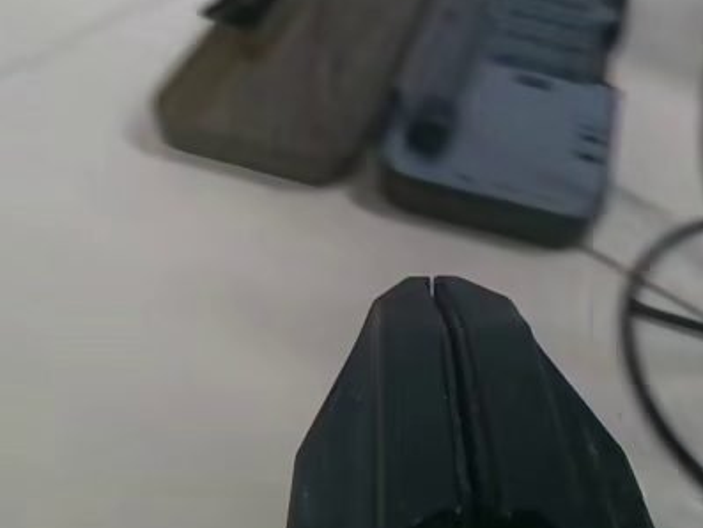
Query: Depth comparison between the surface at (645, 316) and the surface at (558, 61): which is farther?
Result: The surface at (558, 61)
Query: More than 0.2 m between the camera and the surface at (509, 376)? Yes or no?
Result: No
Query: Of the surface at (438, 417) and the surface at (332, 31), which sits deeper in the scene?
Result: The surface at (332, 31)
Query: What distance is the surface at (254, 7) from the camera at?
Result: 0.316 m
